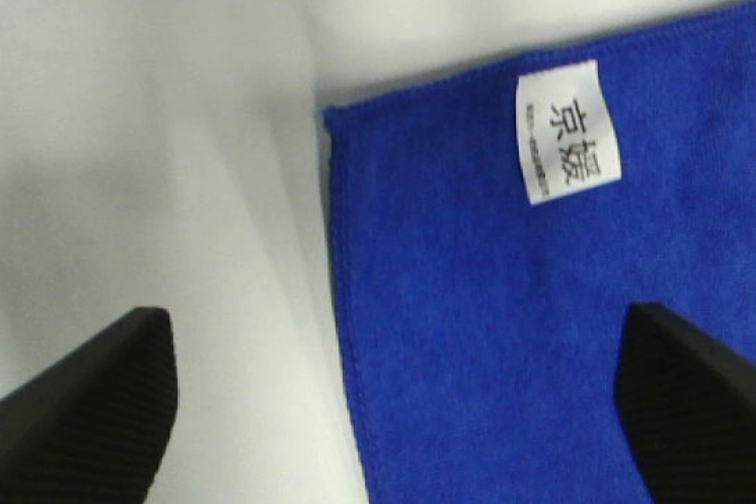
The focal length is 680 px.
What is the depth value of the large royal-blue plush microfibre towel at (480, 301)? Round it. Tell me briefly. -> Roughly 19 cm from the viewpoint.
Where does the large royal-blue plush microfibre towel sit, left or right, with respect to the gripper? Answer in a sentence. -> I'm going with right.
